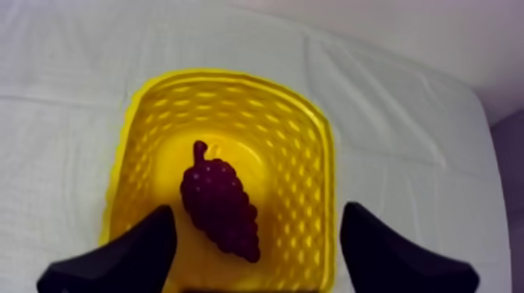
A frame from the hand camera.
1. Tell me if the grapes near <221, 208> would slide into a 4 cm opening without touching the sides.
nope
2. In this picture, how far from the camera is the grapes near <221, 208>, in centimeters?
About 31.1 cm.
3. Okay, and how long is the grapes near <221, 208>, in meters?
I'd say 0.128 m.
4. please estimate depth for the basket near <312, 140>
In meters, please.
Maybe 0.313 m.
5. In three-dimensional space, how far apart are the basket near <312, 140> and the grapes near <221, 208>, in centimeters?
About 11.9 cm apart.
